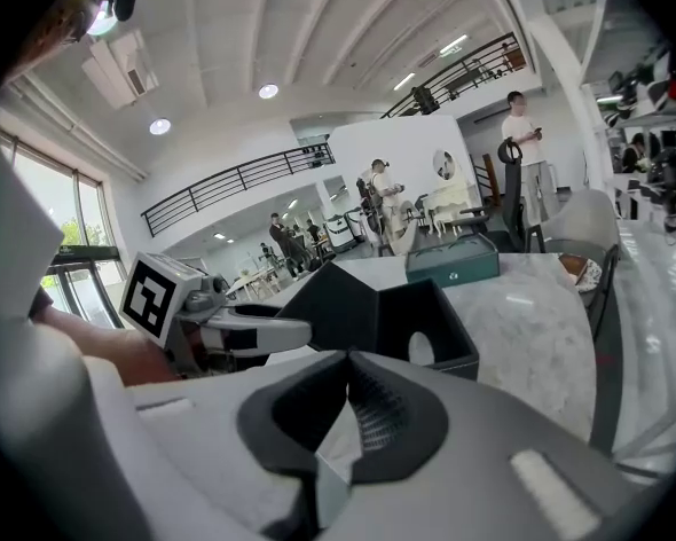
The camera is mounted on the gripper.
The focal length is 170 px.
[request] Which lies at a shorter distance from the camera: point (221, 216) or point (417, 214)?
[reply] Point (417, 214), I think.
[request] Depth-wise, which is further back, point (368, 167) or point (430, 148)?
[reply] Farther: point (368, 167)
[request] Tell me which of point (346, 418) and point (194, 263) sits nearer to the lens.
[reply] Closer: point (346, 418)
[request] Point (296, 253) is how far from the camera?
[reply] Approximately 3.7 m.
